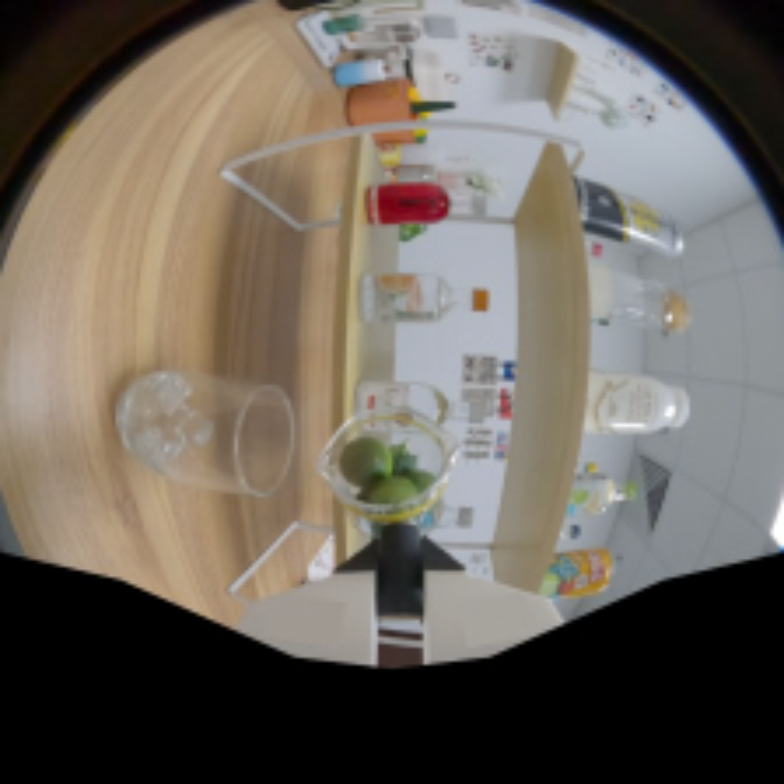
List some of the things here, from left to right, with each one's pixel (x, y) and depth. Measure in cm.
1. clear drinking glass: [208, 432]; 12.8 cm
2. clear glass bottle: [383, 295]; 21.4 cm
3. red bottle: [390, 201]; 21.1 cm
4. wooden shelf: [547, 421]; 23.7 cm
5. orange can: [572, 575]; 21.4 cm
6. clear glass bottle: [593, 491]; 20.9 cm
7. white bottle: [617, 404]; 19.1 cm

